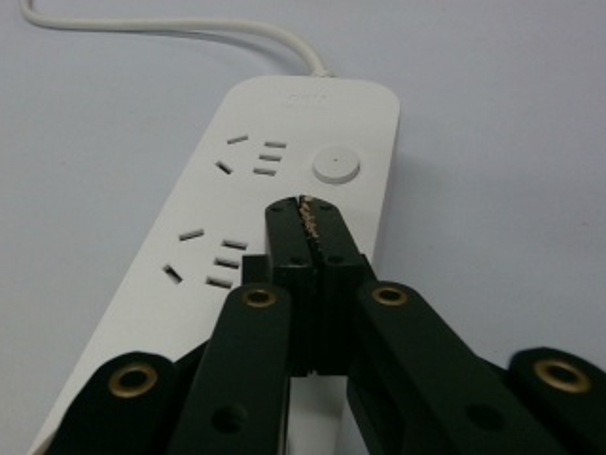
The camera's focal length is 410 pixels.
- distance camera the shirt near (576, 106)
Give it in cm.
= not found
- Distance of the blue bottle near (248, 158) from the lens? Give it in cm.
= can't see any blue bottle
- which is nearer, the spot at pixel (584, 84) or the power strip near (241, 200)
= power strip near (241, 200)
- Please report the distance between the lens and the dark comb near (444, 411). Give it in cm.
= dark comb not found
